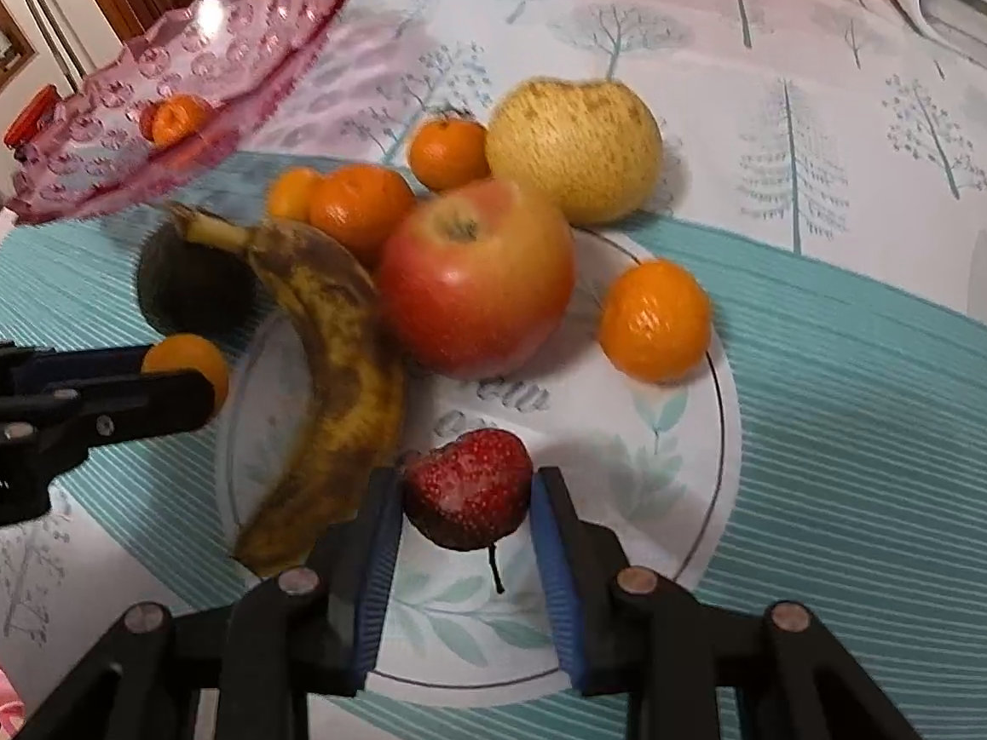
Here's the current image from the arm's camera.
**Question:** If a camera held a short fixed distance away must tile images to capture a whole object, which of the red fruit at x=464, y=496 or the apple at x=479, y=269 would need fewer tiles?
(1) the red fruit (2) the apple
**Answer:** 1

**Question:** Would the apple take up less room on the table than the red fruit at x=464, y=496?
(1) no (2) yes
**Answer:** 1

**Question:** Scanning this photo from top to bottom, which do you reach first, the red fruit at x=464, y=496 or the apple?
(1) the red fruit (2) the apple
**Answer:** 2

